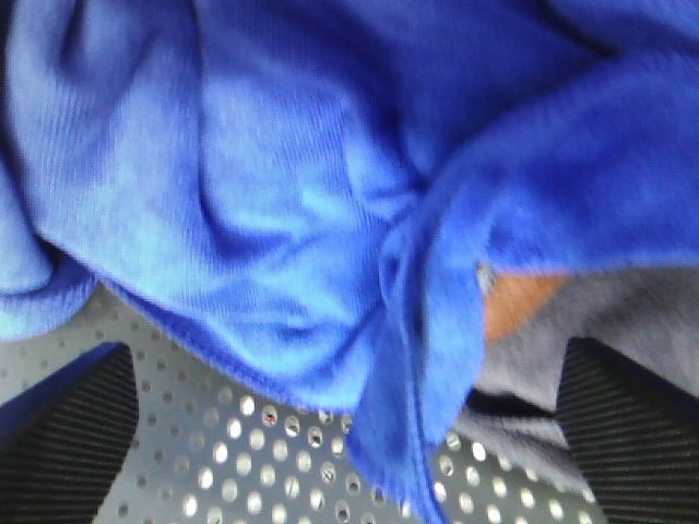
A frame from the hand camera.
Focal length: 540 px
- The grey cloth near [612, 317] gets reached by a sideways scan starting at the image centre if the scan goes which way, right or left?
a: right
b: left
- a
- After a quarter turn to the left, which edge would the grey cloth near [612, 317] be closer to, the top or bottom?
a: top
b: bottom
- a
